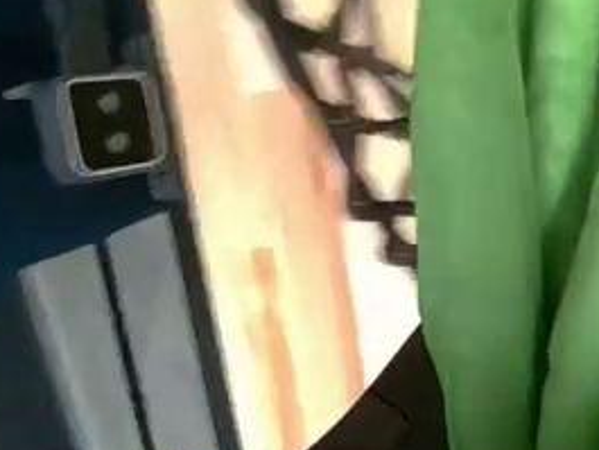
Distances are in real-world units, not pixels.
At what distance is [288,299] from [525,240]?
265mm

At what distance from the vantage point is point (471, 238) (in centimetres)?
7.3

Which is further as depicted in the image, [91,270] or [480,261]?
[91,270]

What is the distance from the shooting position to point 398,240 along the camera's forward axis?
28.2 centimetres

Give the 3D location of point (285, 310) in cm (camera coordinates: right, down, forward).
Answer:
(-0.5, 3.9, 33.7)

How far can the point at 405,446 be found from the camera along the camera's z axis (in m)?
0.061

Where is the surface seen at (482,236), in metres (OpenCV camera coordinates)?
(0.019, 0.001, 0.073)

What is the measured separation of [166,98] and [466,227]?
298 millimetres

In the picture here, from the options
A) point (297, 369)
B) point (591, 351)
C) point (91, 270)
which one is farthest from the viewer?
point (91, 270)

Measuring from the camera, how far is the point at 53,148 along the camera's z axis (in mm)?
340

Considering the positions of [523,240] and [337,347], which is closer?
[523,240]

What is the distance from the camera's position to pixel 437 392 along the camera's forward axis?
0.233ft

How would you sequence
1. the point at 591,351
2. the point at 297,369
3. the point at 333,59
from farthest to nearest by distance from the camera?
the point at 297,369, the point at 333,59, the point at 591,351

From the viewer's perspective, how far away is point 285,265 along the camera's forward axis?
0.330 metres

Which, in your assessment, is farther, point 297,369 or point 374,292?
point 297,369

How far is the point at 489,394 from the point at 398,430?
0.037 feet

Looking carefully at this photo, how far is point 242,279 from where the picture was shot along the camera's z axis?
0.353m

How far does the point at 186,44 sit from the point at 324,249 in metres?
0.116

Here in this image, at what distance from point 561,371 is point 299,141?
24.6cm

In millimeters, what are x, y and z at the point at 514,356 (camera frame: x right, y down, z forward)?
(21, 13, 70)

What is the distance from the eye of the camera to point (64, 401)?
2.236 metres

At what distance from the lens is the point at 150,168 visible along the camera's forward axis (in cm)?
35.3
